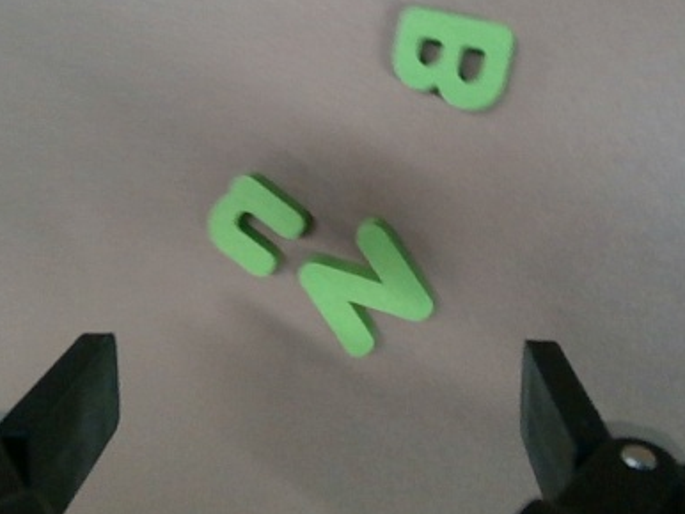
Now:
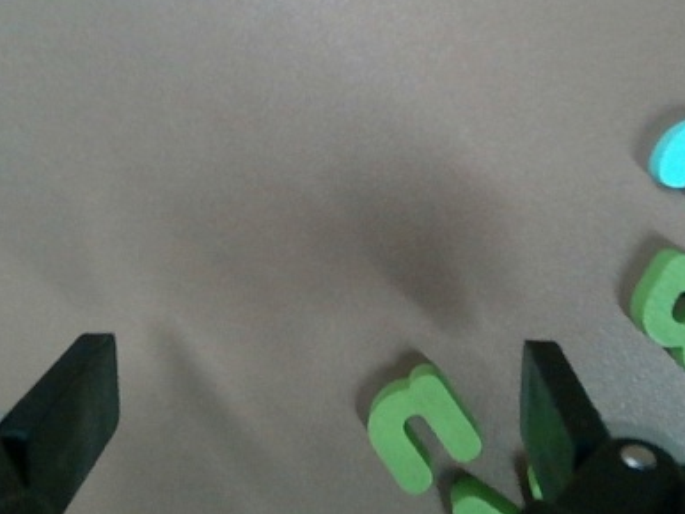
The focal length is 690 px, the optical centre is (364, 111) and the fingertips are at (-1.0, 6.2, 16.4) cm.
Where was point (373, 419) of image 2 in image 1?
[209, 225]
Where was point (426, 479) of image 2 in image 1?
[269, 261]
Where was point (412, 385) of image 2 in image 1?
[232, 188]
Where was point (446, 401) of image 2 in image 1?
[263, 193]
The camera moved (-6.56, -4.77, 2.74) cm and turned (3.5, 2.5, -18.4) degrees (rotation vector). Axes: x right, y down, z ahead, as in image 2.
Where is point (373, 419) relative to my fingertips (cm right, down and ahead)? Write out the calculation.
Same point in image 1: (209, 225)
Lens distortion: small
Corrected for the turn = (209, 225) rotated by (-3.5, -2.5, 18.4) degrees = (140, 209)
Shift in x = 140 − 373 = -233 px
Pixels from centre = 140 − 364 = -224 px
Depth = (focal length × move right − pixels from centre × move ahead) ÷ shift = (690 × (-6.56) − (-224) × 2.74) ÷ (-233) = (-4526.4 − (-613.76)) ÷ (-233) = -3912.64 ÷ (-233) = 16.8 cm
Right of the camera = (x − centre x) × depth ÷ focal length = (373 − 364) × 16.8 ÷ 690 = 0.2 cm
Down from the camera = (y − centre y) × depth ÷ focal length = (419 − 111) × 16.8 ÷ 690 = 7.5 cm
Offset = (right, down, depth) − fingertips = (0.2, 7.5, 16.8) − (-1.0, 6.2, 16.4) = (1.2, 1.3, 0.4) cm
Between the fingers? maybe
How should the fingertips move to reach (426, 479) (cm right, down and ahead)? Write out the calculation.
Same point in image 1: (269, 261)
Lens distortion: small
Corrected for the turn = (269, 261) rotated by (-3.5, -2.5, 18.4) degrees = (187, 263)
Shift in x = 187 − 426 = -239 px
Pixels from centre = 187 − 364 = -177 px
Depth = (focal length × move right − pixels from centre × move ahead) ÷ shift = (690 × (-6.56) − (-177) × 2.74) ÷ (-239) = (-4526.4 − (-484.98)) ÷ (-239) = -4041.42 ÷ (-239) = 16.9 cm
Right of the camera = (x − centre x) × depth ÷ focal length = (426 − 364) × 16.9 ÷ 690 = 1.5 cm
Down from the camera = (y − centre y) × depth ÷ focal length = (479 − 111) × 16.9 ÷ 690 = 9.0 cm
Offset = (right, down, depth) − fingertips = (1.5, 9.0, 16.9) − (-1.0, 6.2, 16.4) = (2.5, 2.8, 0.5) cm
Between the fingers? no
